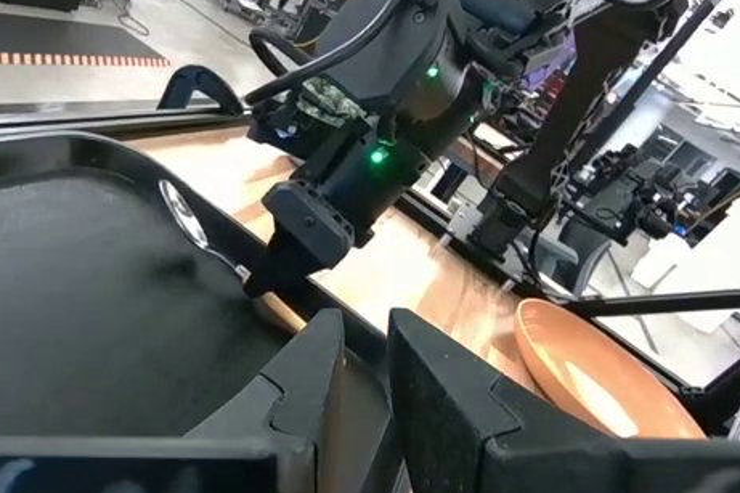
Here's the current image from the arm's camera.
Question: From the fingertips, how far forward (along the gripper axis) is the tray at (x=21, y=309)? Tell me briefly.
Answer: Looks like 15.9cm.

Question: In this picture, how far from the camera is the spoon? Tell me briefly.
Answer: About 42.0cm.

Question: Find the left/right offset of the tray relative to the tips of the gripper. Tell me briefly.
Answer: Roughly 17.8cm to the left for the tray.

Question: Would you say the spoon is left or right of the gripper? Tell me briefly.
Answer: Hmm, left.

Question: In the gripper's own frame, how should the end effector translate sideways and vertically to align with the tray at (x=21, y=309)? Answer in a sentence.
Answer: It's 17.8cm to the left and 7.6cm down in the gripper's frame.

